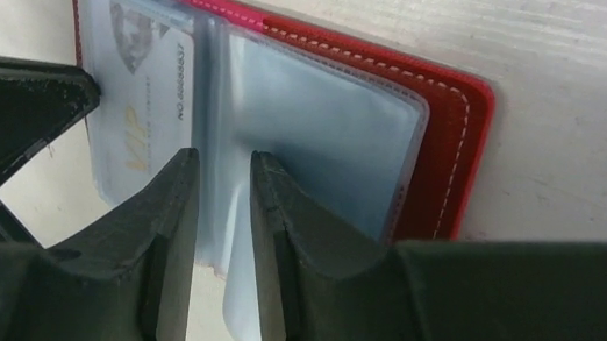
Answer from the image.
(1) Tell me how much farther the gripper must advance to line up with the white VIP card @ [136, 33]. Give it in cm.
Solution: 3.9 centimeters
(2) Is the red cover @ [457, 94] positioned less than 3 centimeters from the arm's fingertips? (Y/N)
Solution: N
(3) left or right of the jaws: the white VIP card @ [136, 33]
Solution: left
